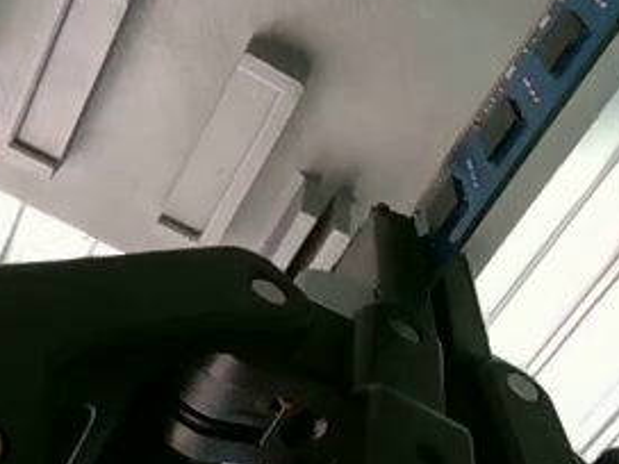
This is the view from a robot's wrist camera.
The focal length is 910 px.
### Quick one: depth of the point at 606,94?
Looks like 24.1 cm.

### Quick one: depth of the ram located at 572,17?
Looks like 15.2 cm.

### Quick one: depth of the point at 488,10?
Looks like 23.3 cm.

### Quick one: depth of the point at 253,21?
Looks like 23.8 cm.

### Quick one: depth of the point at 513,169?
Looks like 15.3 cm.

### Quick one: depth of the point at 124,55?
Looks like 24.3 cm.

